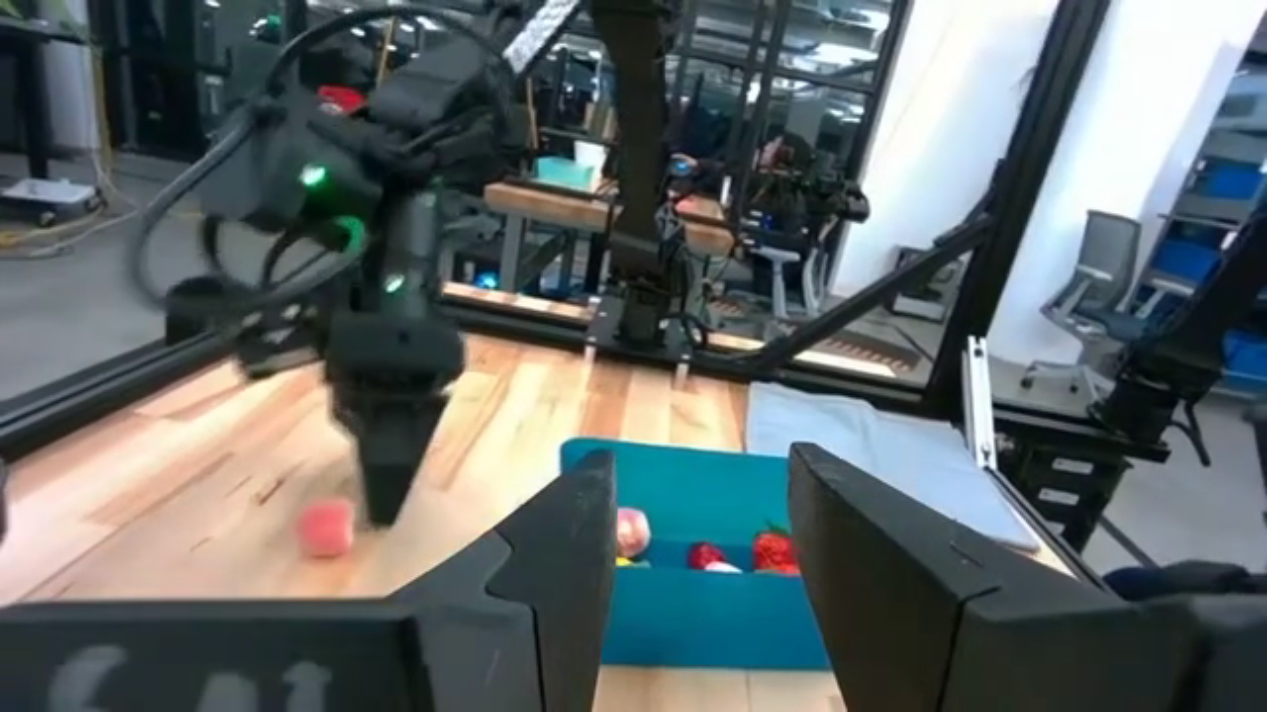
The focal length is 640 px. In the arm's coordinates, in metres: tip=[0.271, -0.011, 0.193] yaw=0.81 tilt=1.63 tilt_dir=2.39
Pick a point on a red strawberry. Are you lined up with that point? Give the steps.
Red strawberry: pixel (705, 554)
Where the gripper would land if lowered vertically: below the picture
Offset right in the picture ~ 0.063 m
Offset up in the picture ~ 0.242 m
Picture right, in the arm's axes = (cos(yaw), sin(yaw)) = (cos(0.81), sin(0.81)) = (0.689, 0.724)
Picture up, in the arm's axes = (-sin(yaw), cos(yaw)) = (-0.724, 0.689)
Move = offset right * picture right + offset up * picture up = 0.063 * (0.689, 0.724) + 0.242 * (-0.724, 0.689) = (-0.132, 0.212) m
Goal = tip + move = (0.271, -0.011) + (-0.132, 0.212) = (0.139, 0.201) m
Distance to move = sqrt((-0.132)**2 + 0.212**2) = 0.250 m
Lined up (within 0.02 m)? 0.250 >= 0.02, so no
